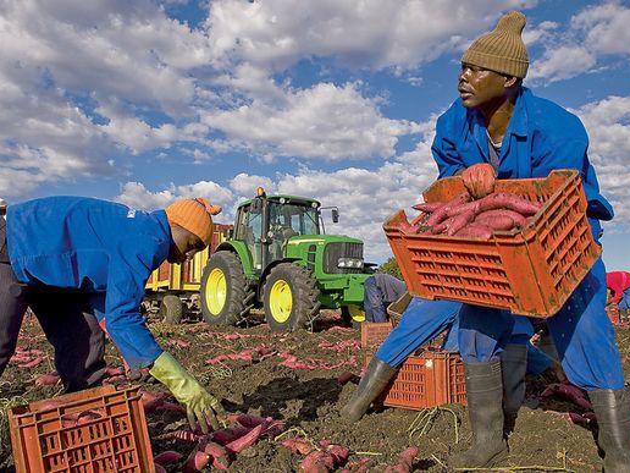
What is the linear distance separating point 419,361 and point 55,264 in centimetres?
219

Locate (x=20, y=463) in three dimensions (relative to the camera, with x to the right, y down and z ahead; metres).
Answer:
(-1.06, 0.82, 2.11)

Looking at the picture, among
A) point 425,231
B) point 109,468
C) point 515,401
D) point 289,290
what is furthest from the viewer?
point 289,290

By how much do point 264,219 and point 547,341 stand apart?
6.44m

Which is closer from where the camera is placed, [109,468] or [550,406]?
[109,468]

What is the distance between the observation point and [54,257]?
2.64 m

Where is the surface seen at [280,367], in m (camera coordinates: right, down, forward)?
(-0.33, 1.23, 5.63)

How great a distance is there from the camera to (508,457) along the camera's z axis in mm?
2946

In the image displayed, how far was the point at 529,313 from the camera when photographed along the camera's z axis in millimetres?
2266

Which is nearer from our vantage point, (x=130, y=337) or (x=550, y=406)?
(x=130, y=337)

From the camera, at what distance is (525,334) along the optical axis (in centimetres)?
337

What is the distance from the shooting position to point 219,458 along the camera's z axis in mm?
2714

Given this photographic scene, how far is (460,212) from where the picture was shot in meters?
2.66

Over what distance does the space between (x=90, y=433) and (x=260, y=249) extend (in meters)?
8.17

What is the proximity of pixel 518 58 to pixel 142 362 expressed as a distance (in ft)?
6.75

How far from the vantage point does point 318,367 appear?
18.6 feet

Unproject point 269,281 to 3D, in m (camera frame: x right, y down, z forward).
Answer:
(-0.77, 0.75, 9.98)

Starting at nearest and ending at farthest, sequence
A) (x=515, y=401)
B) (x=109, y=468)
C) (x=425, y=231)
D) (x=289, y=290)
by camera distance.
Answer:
(x=109, y=468), (x=425, y=231), (x=515, y=401), (x=289, y=290)

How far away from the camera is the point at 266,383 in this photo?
4970 millimetres

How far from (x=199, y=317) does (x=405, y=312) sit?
34.5 ft

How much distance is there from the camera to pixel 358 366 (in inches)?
224

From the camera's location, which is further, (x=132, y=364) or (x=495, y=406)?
(x=495, y=406)

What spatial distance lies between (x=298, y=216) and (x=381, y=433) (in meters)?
7.60
